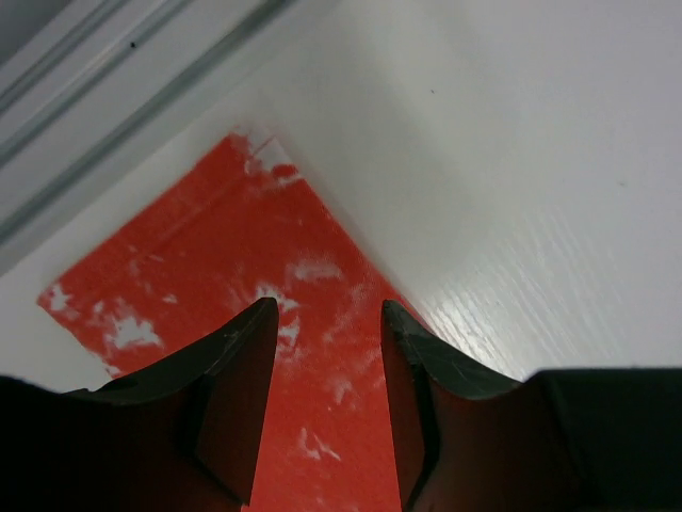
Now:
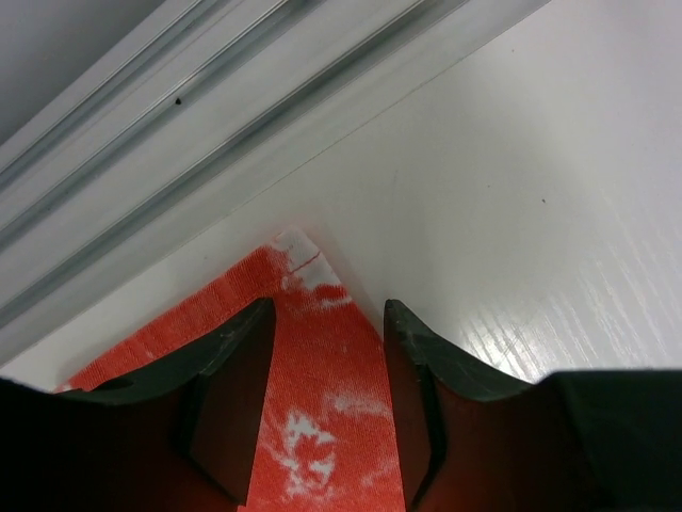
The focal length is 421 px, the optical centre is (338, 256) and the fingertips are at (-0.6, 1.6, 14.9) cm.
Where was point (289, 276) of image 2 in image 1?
[250, 160]
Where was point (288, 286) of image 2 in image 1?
[250, 170]
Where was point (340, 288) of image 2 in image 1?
[292, 166]
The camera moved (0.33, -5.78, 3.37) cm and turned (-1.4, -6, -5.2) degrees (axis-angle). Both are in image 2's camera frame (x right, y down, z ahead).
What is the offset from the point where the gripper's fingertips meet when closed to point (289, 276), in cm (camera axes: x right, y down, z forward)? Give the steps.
Match in image 1: (250, 160)
Lens distortion: small
With the camera's turn undone = (250, 160) rotated by (1.4, 6, 5.2) degrees = (304, 145)
Disparity in y = 145 - 276 = -131 px
Pixels from centre = 145 - 256 = -111 px
Depth = (focal length * move down - pixels from centre * move ahead) / disparity = (421 * (-5.78) - (-111) * 3.37) / (-131) = (-2433.38 - (-374.07)) / (-131) = -2059.31 / (-131) = 15.7 cm
Right of the camera = (x - centre x) * depth / focal length = (289 - 338) * 15.7 / 421 = -1.8 cm
Down from the camera = (y - centre y) * depth / focal length = (276 - 256) * 15.7 / 421 = 0.7 cm
From the fingertips = (right, down, depth) - fingertips = (-1.8, 0.7, 15.7) - (-0.6, 1.6, 14.9) = (-1.2, -0.9, 0.8) cm
Would the fingertips close on that exact spot? maybe
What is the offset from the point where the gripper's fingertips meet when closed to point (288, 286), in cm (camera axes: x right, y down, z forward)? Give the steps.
Match in image 1: (250, 170)
Lens distortion: small
With the camera's turn undone = (250, 170) rotated by (1.4, 6, 5.2) degrees = (303, 155)
Disparity in y = 155 - 286 = -131 px
Pixels from centre = 155 - 256 = -101 px
Depth = (focal length * move down - pixels from centre * move ahead) / disparity = (421 * (-5.78) - (-101) * 3.37) / (-131) = (-2433.38 - (-340.37)) / (-131) = -2093.01 / (-131) = 16.0 cm
Right of the camera = (x - centre x) * depth / focal length = (288 - 338) * 16.0 / 421 = -1.9 cm
Down from the camera = (y - centre y) * depth / focal length = (286 - 256) * 16.0 / 421 = 1.1 cm
From the fingertips = (right, down, depth) - fingertips = (-1.9, 1.1, 16.0) - (-0.6, 1.6, 14.9) = (-1.3, -0.5, 1.1) cm
Would the fingertips close on that exact spot? maybe
